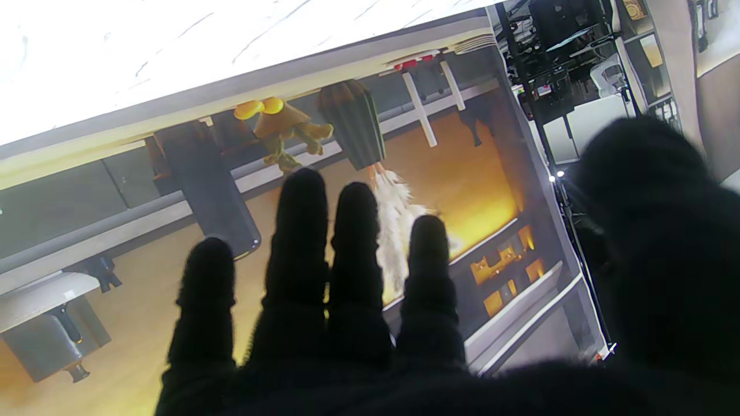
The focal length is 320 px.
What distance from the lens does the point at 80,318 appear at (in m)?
0.47

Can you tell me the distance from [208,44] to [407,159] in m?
0.53

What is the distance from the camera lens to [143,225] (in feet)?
1.68

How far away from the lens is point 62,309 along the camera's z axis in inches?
18.23

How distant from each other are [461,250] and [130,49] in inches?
28.75

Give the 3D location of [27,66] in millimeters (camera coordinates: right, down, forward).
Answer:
(-218, -93, 202)

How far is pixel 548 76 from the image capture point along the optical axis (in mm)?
2493

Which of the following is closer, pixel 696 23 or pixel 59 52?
pixel 59 52

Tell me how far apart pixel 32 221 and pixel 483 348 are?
92.8 cm

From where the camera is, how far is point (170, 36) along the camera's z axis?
0.24 m

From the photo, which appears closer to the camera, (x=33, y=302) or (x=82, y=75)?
(x=82, y=75)

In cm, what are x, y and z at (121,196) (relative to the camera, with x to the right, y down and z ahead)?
(-37.7, -1.9, 49.8)

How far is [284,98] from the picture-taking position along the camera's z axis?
62.8 centimetres

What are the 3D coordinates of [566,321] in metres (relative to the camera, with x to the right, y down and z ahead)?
(0.616, 0.336, 0.929)

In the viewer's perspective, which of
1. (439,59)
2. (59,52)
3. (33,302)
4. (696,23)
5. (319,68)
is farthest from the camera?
(696,23)

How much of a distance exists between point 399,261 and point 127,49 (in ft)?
2.02

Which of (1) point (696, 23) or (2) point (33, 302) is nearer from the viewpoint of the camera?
(2) point (33, 302)

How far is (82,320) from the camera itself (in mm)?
472

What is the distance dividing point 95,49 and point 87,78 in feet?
0.14

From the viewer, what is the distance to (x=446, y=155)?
0.78m

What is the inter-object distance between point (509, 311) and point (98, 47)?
934mm

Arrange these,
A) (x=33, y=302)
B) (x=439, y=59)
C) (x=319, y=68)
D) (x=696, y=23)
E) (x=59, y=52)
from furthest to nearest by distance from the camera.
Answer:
1. (x=696, y=23)
2. (x=439, y=59)
3. (x=319, y=68)
4. (x=33, y=302)
5. (x=59, y=52)

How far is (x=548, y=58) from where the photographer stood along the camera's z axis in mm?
2419
